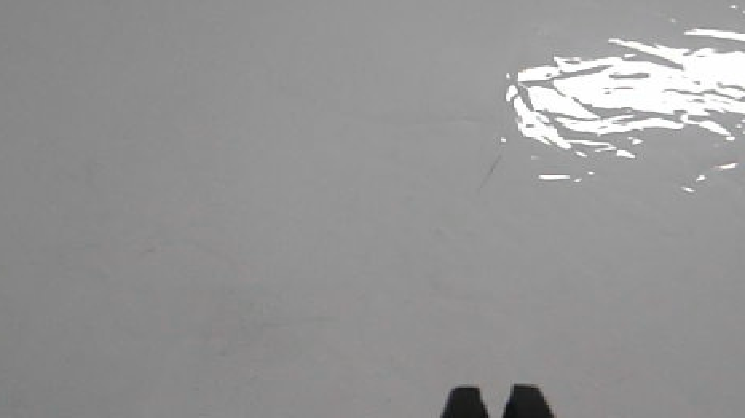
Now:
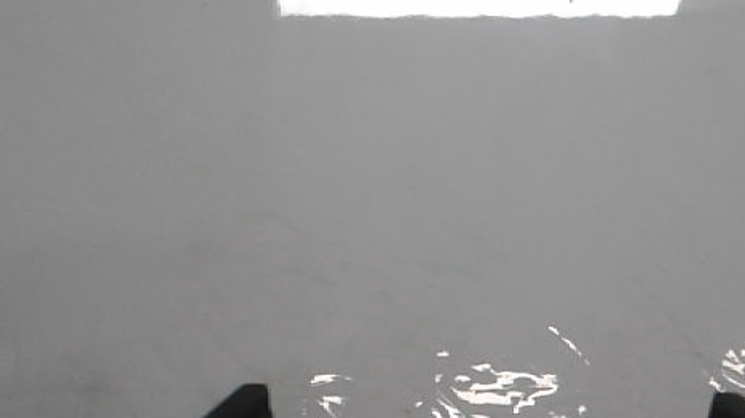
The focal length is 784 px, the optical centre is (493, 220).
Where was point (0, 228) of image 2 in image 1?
[412, 12]
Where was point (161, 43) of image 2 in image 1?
out of view
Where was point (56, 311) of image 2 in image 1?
[450, 63]
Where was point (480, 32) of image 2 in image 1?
out of view
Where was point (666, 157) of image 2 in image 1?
out of view
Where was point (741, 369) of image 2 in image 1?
out of view
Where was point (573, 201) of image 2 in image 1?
out of view
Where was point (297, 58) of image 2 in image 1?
out of view
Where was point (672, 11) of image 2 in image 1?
out of view
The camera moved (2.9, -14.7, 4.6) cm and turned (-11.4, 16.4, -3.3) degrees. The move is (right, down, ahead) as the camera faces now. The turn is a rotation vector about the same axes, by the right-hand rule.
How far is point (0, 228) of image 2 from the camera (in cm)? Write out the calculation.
Same point in image 1: (412, 12)
Lens distortion: small
Without the rotation = (412, 12) rotated by (11.4, -16.4, 3.3) degrees = (173, -204)
Parallax in y = -204 - 228 = -432 px
Pixels from centre = -204 - 220 = -424 px
Depth = (focal length * move down - pixels from centre * move ahead) / parallax = (784 * (-14.7) - (-424) * 4.6) / (-432) = (-11524.8 - (-1950.4)) / (-432) = -9574.4 / (-432) = 22.2 cm
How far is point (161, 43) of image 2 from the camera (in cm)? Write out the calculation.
Same point in image 1: out of view, so can't triangulate
Estimated depth ≈ 24.1 cm
